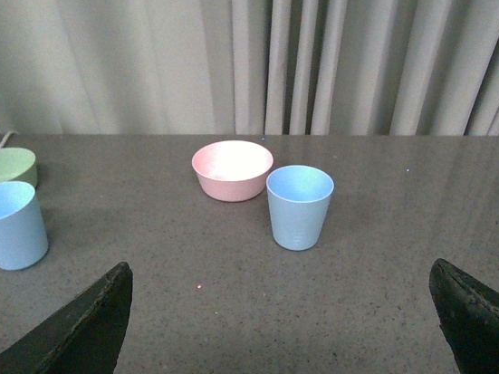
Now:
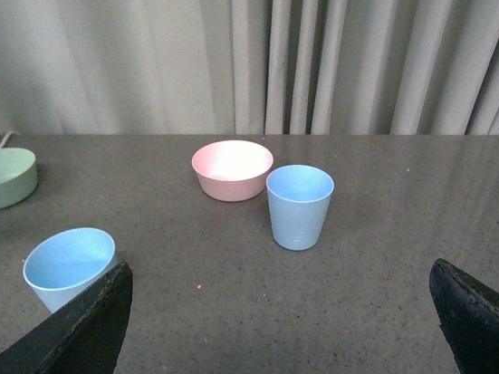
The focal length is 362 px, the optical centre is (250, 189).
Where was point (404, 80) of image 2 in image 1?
[403, 80]
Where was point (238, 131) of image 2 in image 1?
[238, 131]
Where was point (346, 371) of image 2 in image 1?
[345, 371]
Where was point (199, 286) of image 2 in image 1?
[199, 286]
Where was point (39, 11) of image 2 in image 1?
[39, 11]
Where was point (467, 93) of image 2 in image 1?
[467, 94]
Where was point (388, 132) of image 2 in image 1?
[387, 133]
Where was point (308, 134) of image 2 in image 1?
[307, 134]
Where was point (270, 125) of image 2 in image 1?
[270, 125]
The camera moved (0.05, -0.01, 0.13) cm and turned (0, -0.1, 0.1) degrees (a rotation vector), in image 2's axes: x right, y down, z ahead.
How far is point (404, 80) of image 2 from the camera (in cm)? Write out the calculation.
Match in image 1: (403, 80)
Lens distortion: small
With the camera's turn undone = (403, 80) rotated by (0, 0.1, -0.1) degrees = (404, 80)
Disparity in x = 404 − 404 = 0 px, too small to triangulate
Depth ≈ 67.1 cm
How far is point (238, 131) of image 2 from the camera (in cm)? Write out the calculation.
Match in image 1: (238, 131)
Lens distortion: small
With the camera's turn undone = (238, 131) rotated by (0, 0.1, -0.1) degrees = (239, 131)
Disparity in x = 239 − 238 = 1 px, too small to triangulate
Depth ≈ 73.1 cm
